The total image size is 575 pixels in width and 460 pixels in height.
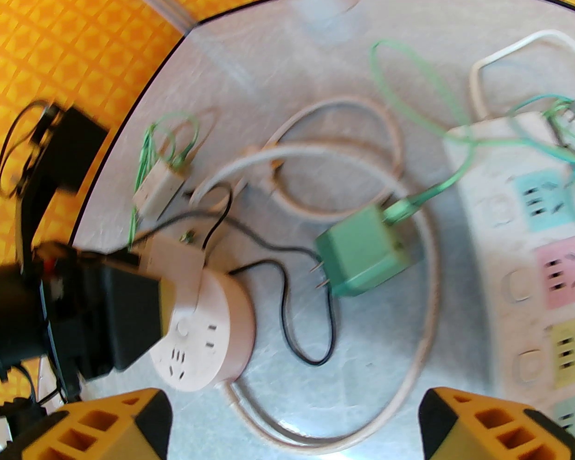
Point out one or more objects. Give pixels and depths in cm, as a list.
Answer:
- white power strip [521, 251]: 12.5 cm
- green adapter [363, 256]: 17.1 cm

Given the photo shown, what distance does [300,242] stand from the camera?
231 millimetres

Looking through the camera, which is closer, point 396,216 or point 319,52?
point 396,216

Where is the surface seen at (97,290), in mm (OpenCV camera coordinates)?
(-98, 30, 134)

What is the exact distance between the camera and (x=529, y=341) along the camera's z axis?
0.108 metres

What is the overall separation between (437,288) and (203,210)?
0.220 m

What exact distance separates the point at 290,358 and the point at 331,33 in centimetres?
34.2

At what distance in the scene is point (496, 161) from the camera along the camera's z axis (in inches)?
5.75

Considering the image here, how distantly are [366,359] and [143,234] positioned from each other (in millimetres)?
282

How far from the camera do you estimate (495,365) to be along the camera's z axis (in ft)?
0.384

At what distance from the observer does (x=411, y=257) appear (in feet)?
0.614

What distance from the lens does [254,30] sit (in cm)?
39.8

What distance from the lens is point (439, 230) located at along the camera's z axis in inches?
7.22

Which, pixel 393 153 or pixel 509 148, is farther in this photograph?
pixel 393 153

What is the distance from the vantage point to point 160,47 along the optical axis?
0.561 m

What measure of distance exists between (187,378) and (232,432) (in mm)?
56

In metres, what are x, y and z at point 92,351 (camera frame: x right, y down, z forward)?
(-0.104, 0.063, 0.129)
